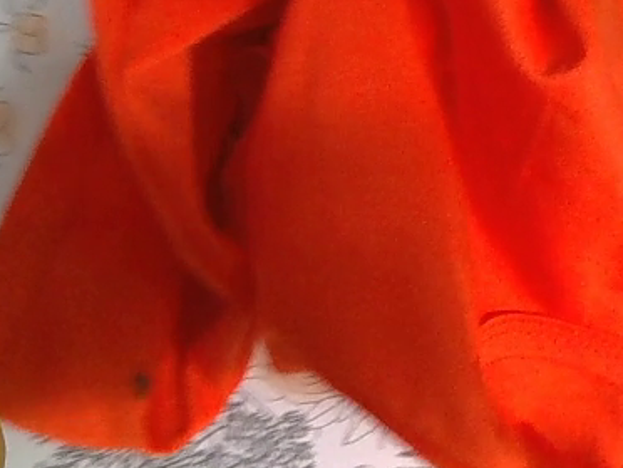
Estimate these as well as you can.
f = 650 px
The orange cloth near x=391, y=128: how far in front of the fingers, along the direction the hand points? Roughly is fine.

about 8 cm

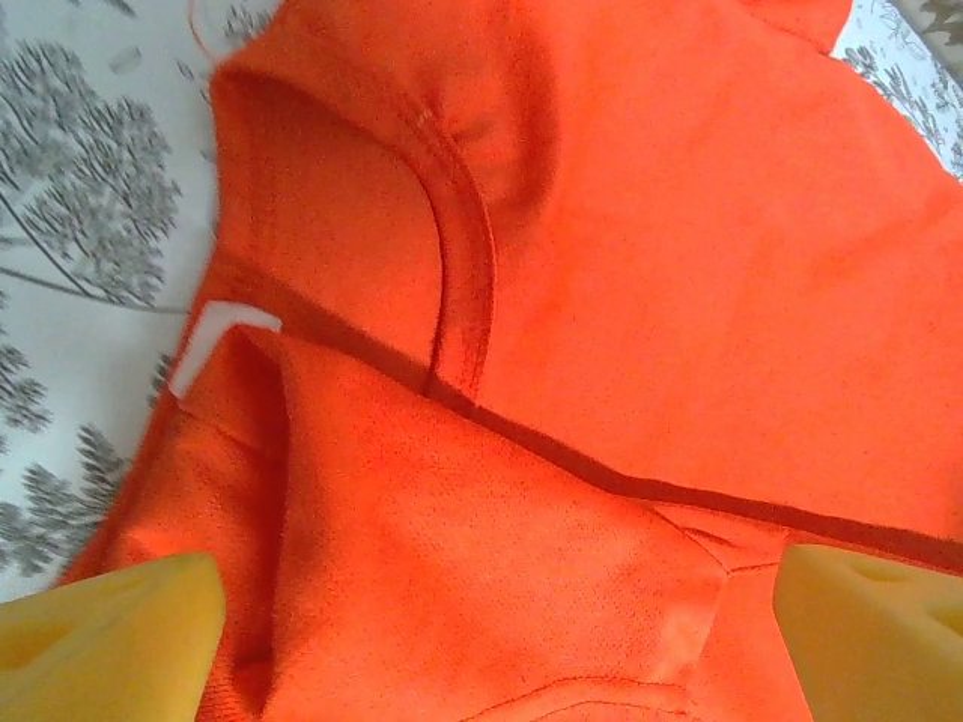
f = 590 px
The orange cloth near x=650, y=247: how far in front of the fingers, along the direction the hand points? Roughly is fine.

about 14 cm

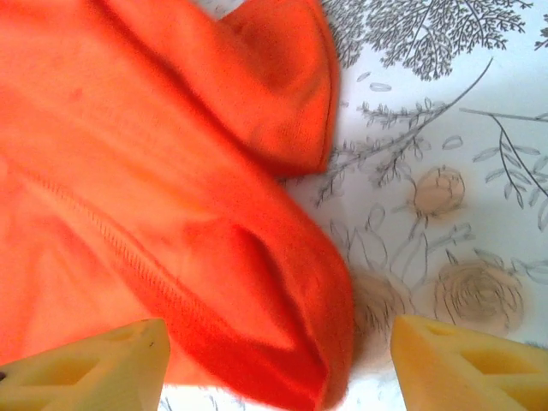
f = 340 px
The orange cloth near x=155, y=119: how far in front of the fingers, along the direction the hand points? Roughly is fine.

about 6 cm

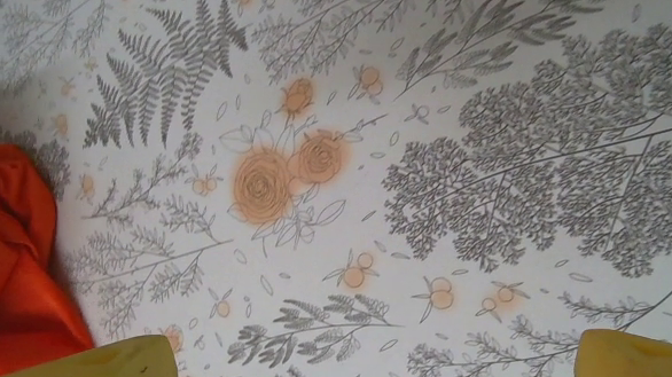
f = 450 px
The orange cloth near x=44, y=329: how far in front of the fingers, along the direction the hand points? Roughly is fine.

about 17 cm

